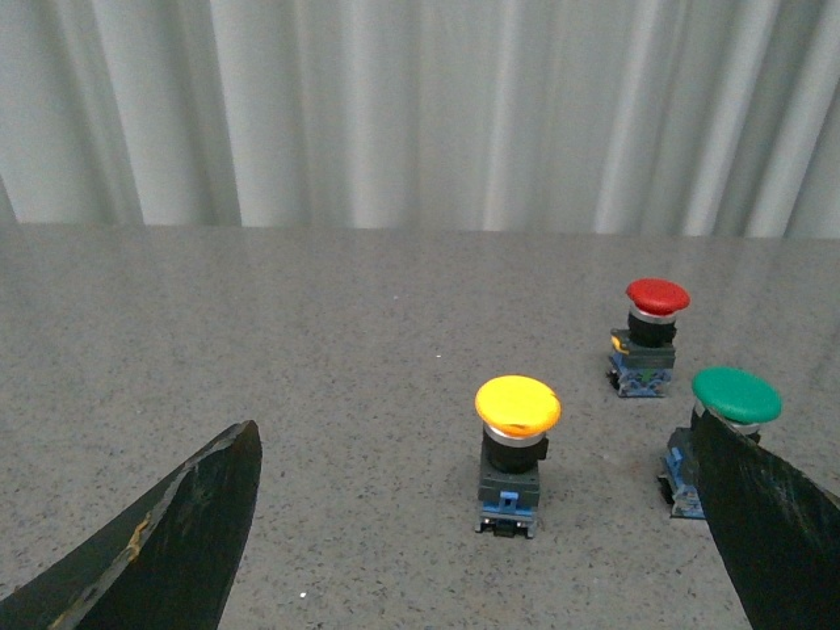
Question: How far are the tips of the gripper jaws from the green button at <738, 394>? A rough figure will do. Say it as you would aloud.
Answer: Twenty centimetres

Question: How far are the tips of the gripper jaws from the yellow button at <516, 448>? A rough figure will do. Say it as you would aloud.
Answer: Fifteen centimetres

